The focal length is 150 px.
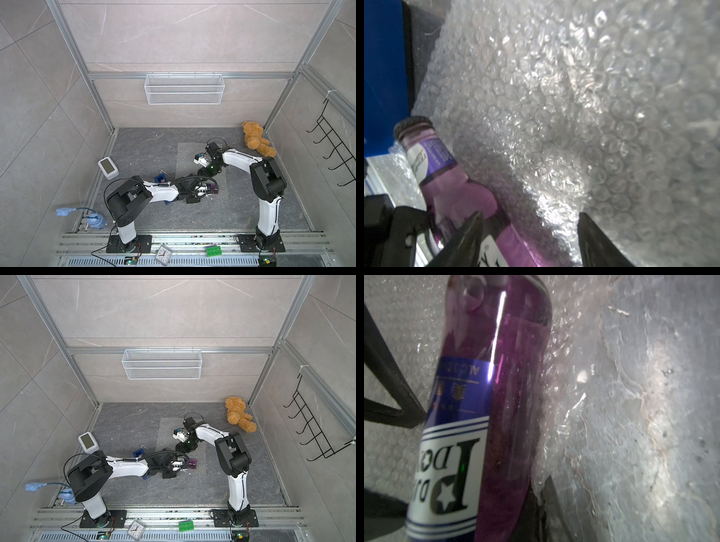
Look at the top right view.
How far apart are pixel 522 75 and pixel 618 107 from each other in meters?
0.06

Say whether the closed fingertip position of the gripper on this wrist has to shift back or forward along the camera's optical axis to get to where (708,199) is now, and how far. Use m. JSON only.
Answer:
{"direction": "back", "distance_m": 0.017}

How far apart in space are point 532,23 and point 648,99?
0.08m

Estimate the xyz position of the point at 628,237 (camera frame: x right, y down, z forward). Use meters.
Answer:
(0.053, 0.060, 0.096)

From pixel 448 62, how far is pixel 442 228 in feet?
0.42

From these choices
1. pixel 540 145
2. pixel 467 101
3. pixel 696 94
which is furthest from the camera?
pixel 467 101

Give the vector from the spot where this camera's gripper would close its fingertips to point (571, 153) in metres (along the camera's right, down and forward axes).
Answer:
(0.025, -0.038, 0.006)

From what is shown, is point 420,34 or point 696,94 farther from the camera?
point 420,34

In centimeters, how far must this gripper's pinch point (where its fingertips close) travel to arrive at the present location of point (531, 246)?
5.5

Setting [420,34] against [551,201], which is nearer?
[551,201]

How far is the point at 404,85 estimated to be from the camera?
15.1cm

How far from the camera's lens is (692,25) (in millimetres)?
69

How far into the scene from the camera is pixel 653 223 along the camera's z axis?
0.09 m

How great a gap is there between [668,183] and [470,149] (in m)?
0.15

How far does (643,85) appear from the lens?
7.9 cm

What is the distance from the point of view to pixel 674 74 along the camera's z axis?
0.07 meters

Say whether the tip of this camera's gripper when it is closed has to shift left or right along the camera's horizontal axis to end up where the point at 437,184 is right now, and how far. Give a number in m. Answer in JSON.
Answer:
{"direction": "left", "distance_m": 0.069}

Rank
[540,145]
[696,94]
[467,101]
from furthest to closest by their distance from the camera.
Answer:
[467,101] > [540,145] > [696,94]

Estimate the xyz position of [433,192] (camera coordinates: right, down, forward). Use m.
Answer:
(-0.077, 0.039, 0.101)

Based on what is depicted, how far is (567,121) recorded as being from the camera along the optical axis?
0.10 m

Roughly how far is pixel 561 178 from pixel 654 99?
0.07 metres

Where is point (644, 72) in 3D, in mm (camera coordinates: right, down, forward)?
(51, -28, 78)

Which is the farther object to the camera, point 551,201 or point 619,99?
point 551,201

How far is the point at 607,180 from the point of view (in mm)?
95

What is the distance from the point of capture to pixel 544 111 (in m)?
0.10

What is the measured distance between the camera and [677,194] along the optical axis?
0.08 metres

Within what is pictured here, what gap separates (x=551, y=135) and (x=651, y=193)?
0.210ft
